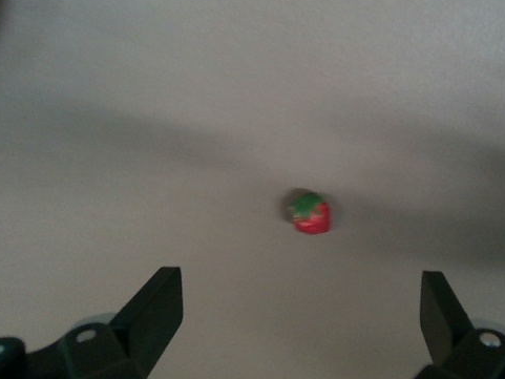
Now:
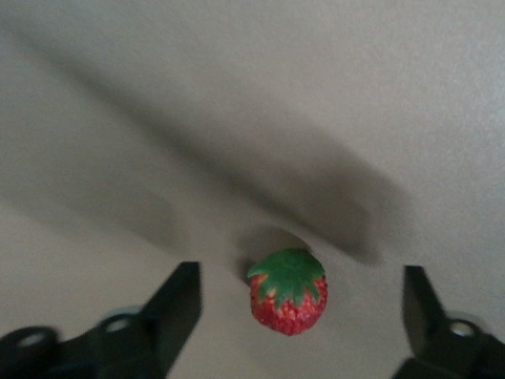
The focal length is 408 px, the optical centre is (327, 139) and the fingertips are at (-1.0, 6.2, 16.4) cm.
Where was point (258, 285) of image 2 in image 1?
[291, 213]
